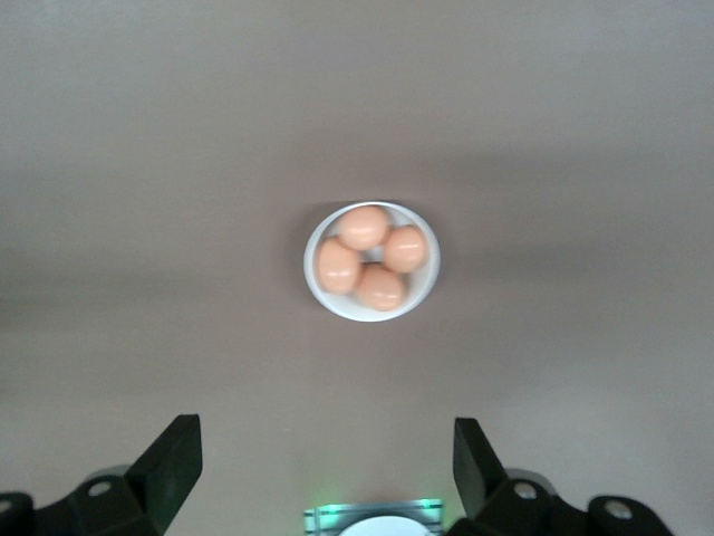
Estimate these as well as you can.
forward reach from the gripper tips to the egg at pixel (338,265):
22.7 cm
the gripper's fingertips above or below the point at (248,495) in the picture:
above
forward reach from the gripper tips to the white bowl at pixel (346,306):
24.8 cm
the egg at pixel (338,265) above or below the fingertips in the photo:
above
